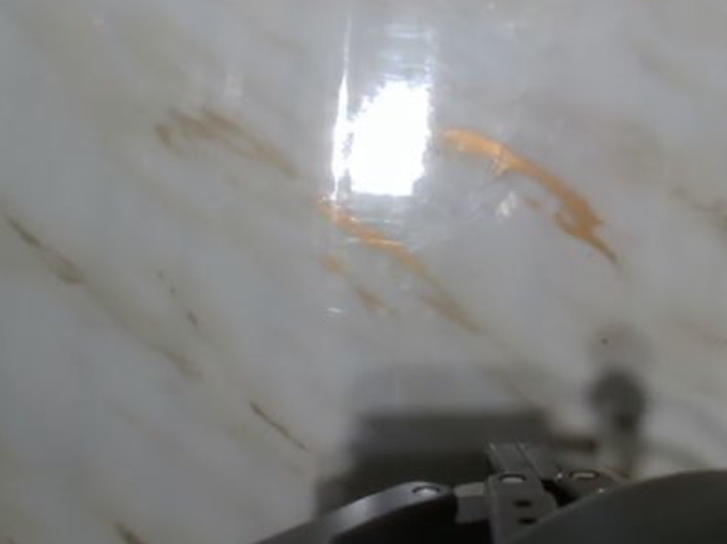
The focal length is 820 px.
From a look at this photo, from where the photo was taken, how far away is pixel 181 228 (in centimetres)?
42.6

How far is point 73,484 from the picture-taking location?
428 millimetres

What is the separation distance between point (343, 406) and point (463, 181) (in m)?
0.132

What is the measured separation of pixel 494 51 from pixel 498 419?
18.9cm

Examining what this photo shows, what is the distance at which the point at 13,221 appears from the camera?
1.403 feet

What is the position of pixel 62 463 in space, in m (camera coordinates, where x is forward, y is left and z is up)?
(0.428, 0.155, -0.099)

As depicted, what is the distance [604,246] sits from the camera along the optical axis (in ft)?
1.380

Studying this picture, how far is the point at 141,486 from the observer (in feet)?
1.403

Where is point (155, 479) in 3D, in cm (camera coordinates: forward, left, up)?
(42.8, 10.7, -10.7)

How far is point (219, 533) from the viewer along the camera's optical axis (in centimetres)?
42.7

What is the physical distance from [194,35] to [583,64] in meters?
0.199

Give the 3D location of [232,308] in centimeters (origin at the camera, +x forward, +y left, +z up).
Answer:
(42.6, 6.8, -1.9)

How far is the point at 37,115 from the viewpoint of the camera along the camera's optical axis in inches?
16.79

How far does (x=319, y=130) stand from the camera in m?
0.423

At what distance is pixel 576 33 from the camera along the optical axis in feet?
1.372

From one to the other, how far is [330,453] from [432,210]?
0.137 metres

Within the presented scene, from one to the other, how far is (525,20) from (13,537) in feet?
1.224

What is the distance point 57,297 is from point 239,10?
175 mm
